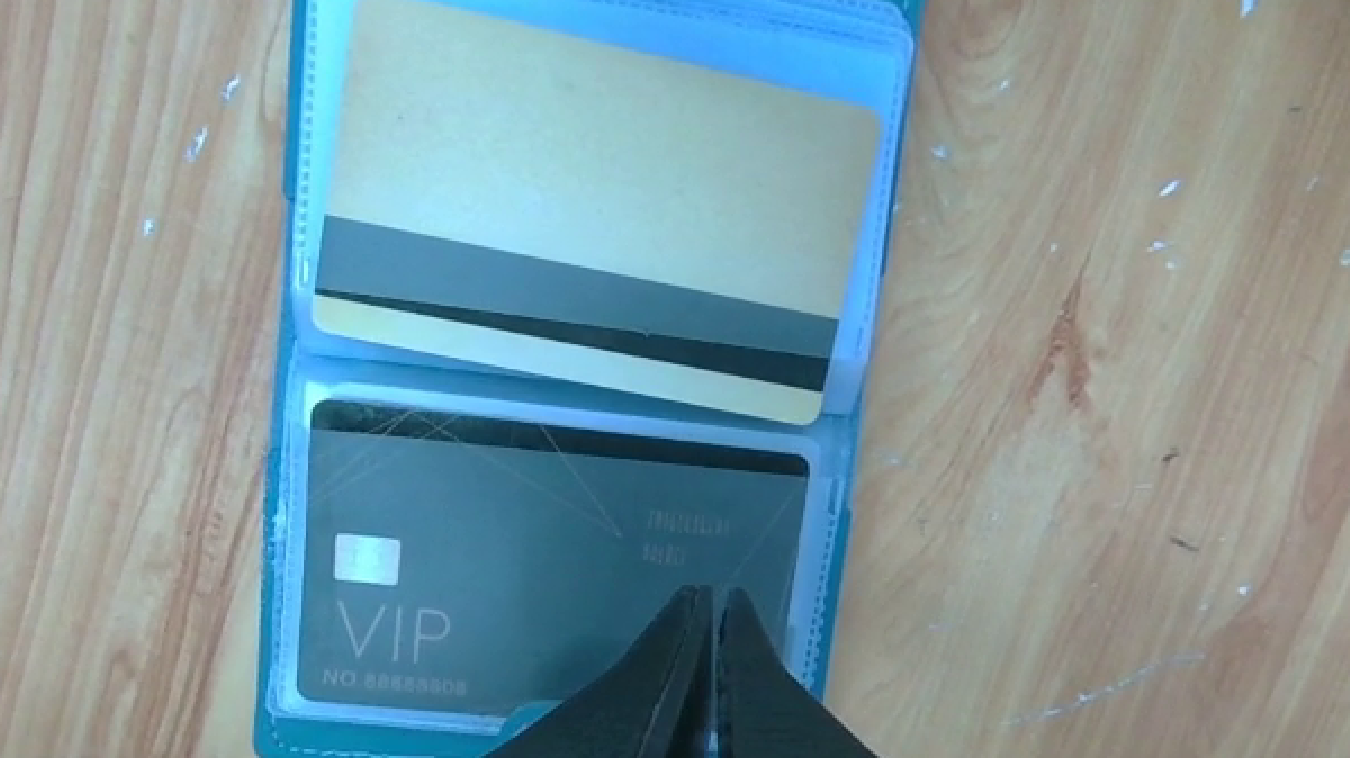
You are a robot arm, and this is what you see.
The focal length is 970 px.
**Question:** Would the dark VIP card at pixel (x=509, y=534) be too wide to fit between fingers spread 0.09 m apart?
**Answer:** No.

**Question:** Is the gold-tan card at pixel (x=595, y=196) too wide to fit between the fingers when they open to 0.02 m?
**Answer:** Yes.

**Question:** On screen, must the dark VIP card at pixel (x=509, y=534) move down or up to reach the gold-tan card at pixel (x=595, y=196)?
**Answer:** up

